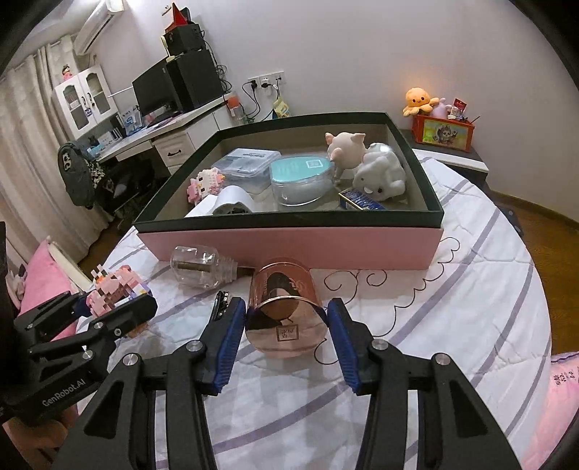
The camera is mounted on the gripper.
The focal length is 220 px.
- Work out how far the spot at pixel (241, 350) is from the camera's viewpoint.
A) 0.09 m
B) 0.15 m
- B) 0.15 m
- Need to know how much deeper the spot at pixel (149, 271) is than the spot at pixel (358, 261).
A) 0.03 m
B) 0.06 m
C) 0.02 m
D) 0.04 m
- B) 0.06 m
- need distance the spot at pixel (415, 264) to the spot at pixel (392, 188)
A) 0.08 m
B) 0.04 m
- A) 0.08 m
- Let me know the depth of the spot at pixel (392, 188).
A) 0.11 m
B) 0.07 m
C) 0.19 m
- C) 0.19 m
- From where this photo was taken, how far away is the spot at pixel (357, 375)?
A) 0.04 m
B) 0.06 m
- B) 0.06 m
